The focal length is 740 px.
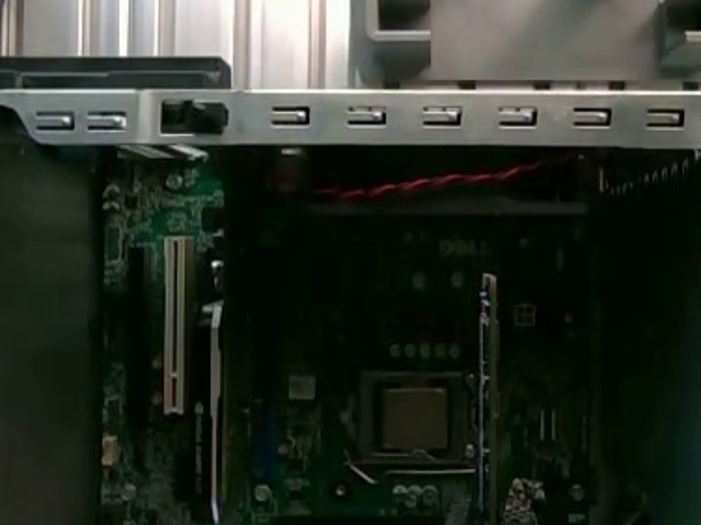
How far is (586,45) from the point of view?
1.210 ft

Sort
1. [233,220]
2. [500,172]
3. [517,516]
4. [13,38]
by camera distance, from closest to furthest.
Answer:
[517,516] → [500,172] → [233,220] → [13,38]

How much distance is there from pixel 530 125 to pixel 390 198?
0.05m

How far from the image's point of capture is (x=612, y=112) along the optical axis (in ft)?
0.68

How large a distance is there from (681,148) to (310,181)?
113 mm

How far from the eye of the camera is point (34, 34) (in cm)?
40.2

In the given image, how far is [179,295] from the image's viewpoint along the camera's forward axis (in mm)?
370

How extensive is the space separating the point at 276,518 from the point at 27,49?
273 mm

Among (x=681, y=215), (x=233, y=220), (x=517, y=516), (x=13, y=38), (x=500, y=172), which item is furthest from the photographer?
(x=13, y=38)

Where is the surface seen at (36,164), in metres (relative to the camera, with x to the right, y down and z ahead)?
(-0.133, -0.042, 0.333)

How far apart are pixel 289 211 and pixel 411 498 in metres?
0.15

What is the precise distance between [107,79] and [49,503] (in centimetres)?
20.0

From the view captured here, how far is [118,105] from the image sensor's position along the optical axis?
0.22 m

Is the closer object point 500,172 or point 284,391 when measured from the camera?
point 500,172

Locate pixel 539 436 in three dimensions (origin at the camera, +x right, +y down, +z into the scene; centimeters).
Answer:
(9.5, 8.8, 36.5)

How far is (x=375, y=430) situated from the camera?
0.37 metres

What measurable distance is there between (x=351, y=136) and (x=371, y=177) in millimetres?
19

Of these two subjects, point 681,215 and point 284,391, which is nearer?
point 681,215

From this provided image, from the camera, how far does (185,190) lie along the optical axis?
381mm

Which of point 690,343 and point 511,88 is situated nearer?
point 690,343

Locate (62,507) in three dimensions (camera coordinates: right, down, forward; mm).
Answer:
(-129, 111, 355)

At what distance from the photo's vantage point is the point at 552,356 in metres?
0.36

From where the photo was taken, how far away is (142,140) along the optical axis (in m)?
0.22
